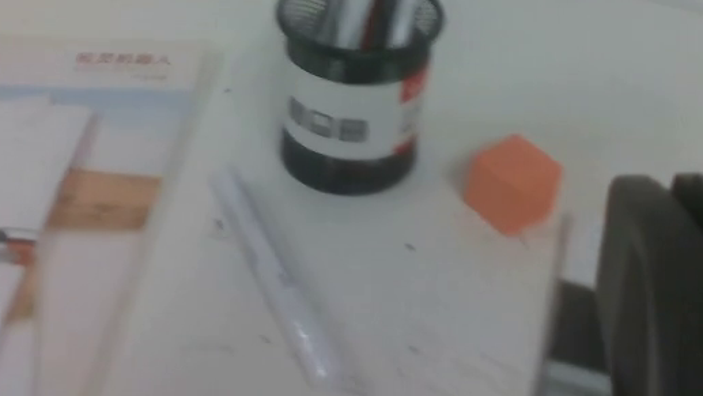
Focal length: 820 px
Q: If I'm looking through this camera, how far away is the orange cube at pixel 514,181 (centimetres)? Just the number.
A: 43.9
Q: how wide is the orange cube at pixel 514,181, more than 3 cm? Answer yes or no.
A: Yes
